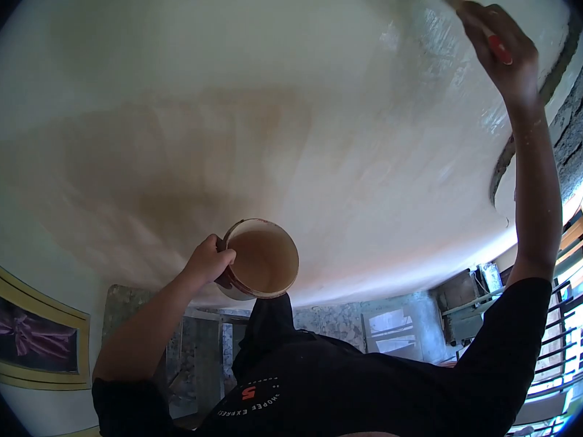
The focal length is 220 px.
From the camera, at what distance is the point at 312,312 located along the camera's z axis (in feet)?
6.01

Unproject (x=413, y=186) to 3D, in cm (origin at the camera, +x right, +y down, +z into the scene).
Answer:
(32.9, -8.5, 53.9)

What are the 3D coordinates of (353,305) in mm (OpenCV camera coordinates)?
(588, 833, 1957)

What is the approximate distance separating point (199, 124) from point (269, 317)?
0.60m

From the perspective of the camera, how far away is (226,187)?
48.9cm

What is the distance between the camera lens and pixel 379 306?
1.98 m

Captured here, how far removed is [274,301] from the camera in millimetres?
764

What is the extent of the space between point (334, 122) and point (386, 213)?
407mm

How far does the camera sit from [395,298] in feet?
6.76

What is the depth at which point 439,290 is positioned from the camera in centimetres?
217.3

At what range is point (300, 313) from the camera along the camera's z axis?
5.907 feet

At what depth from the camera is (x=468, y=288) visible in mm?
1682

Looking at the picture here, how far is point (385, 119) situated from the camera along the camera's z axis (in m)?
0.35

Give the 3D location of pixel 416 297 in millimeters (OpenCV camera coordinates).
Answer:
(1357, 866, 2058)

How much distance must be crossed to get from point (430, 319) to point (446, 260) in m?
1.15

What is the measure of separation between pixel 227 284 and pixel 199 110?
1.038 feet
